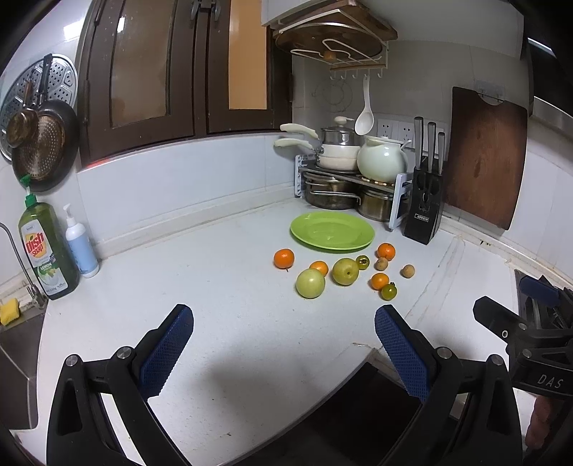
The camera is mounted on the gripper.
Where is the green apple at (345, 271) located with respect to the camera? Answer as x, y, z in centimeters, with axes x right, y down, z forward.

10.6, 4.9, 37.2

